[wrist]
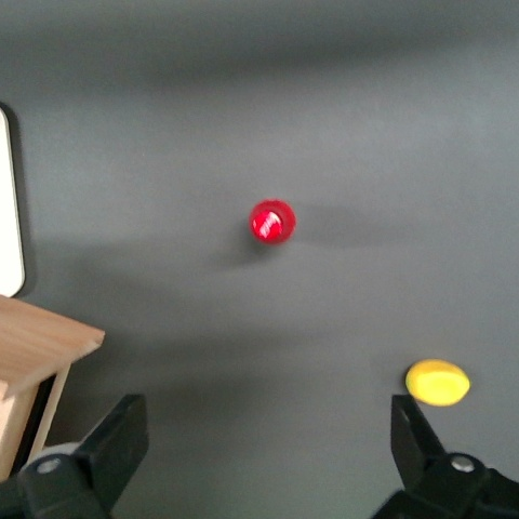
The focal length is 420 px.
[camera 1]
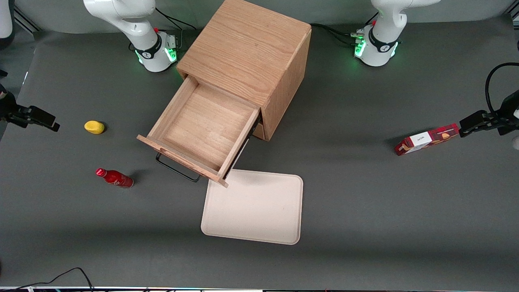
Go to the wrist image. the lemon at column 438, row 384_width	8.4 centimetres
